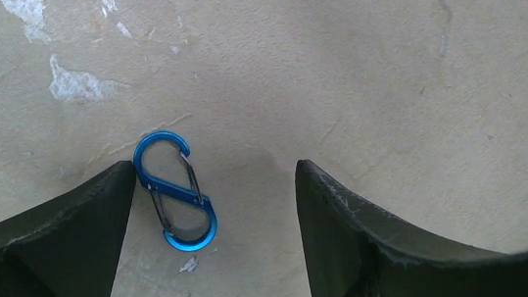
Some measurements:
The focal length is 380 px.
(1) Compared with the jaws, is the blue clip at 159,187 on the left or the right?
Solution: left
